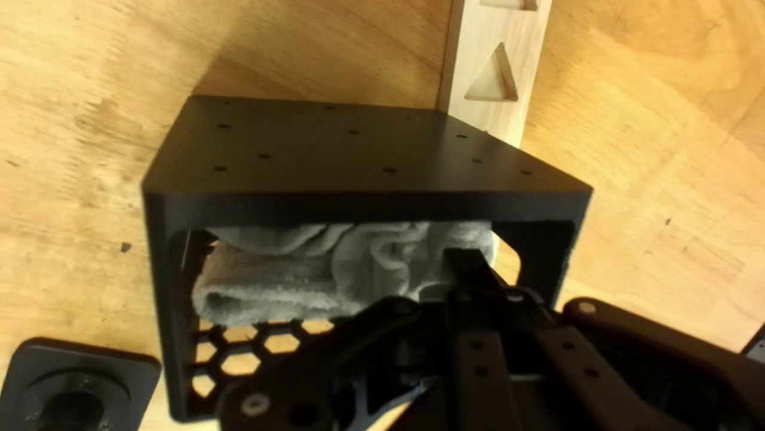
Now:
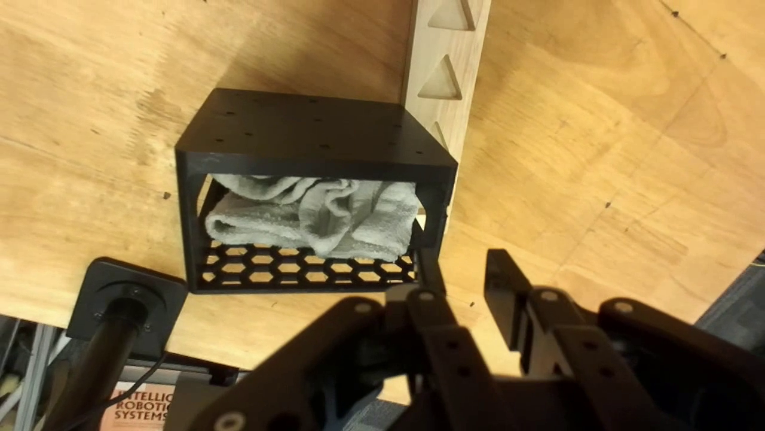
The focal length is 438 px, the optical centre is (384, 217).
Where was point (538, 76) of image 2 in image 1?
[601, 70]
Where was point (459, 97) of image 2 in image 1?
[514, 98]
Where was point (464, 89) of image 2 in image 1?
[521, 87]
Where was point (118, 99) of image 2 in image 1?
[46, 115]
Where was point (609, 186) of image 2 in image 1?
[671, 199]
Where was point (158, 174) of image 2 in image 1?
[112, 218]
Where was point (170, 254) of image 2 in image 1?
[134, 325]
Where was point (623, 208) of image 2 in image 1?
[684, 224]
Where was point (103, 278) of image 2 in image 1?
[37, 367]
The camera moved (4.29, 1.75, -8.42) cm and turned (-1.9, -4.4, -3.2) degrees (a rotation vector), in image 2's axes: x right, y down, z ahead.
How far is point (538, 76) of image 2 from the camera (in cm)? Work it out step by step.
Same point in image 1: (601, 70)
Lens distortion: small
Corrected for the turn = (601, 70) rotated by (1.9, 4.4, 3.2) degrees = (656, 61)
Parallax in x = 656 - 538 = 118 px
Pixels from centre = 656 - 384 = 272 px
Depth = (focal length × move right - pixels from centre × move ahead) / parallax = (438 × 4.29 - 272 × (-8.42)) / 118 = (1879.02 - (-2290.24)) / 118 = 4169.26 / 118 = 35.3 cm
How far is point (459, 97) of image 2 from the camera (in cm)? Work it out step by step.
Same point in image 1: (514, 98)
Lens distortion: small
Corrected for the turn = (514, 98) rotated by (1.9, 4.4, 3.2) degrees = (560, 87)
Parallax in x = 560 - 459 = 101 px
Pixels from centre = 560 - 384 = 176 px
Depth = (focal length × move right - pixels from centre × move ahead) / parallax = (438 × 4.29 - 176 × (-8.42)) / 101 = (1879.02 - (-1481.92)) / 101 = 3360.94 / 101 = 33.3 cm
